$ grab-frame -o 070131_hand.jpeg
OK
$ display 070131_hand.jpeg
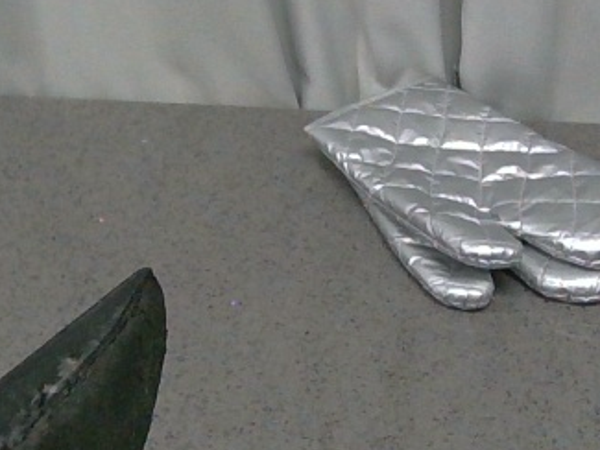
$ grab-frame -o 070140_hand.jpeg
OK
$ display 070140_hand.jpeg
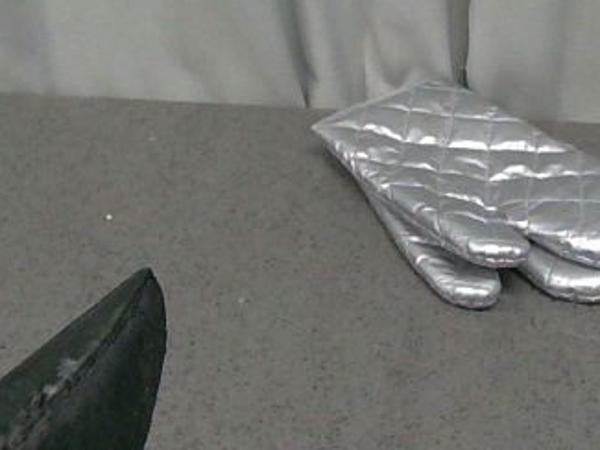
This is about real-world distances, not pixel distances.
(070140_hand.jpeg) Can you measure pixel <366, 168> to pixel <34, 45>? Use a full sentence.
The straight-line distance between pixel <366, 168> and pixel <34, 45> is 37.3 centimetres.
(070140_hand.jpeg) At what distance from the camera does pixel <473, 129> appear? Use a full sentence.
The photo places pixel <473, 129> at a depth of 59.6 centimetres.
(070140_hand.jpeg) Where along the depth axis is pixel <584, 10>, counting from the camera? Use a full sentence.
The camera is separated from pixel <584, 10> by 60.4 centimetres.
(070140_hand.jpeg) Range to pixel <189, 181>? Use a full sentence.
Looking through the camera, pixel <189, 181> is about 61.9 centimetres away.
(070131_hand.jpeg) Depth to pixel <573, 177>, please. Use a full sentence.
The z-distance from the camera to pixel <573, 177> is 52.7 centimetres.
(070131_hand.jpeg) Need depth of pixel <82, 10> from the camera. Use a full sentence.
Measured from the camera, pixel <82, 10> is 68.8 centimetres away.
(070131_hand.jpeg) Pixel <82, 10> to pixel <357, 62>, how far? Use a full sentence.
Pixel <357, 62> lies at a distance from pixel <82, 10> of about 25.7 centimetres.
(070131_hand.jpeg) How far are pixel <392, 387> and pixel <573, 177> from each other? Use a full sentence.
Pixel <392, 387> and pixel <573, 177> are 21.4 centimetres apart.
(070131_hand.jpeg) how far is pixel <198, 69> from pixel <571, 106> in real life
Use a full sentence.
The distance of pixel <571, 106> from pixel <198, 69> is about 35.5 centimetres.
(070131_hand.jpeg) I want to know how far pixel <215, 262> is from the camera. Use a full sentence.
Pixel <215, 262> sits 53.9 centimetres from the camera.
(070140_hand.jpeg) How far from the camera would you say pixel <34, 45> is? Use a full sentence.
Pixel <34, 45> has a depth from the camera of 73.3 centimetres.
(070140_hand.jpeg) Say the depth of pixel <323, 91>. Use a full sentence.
Measured from the camera, pixel <323, 91> is 70.5 centimetres away.
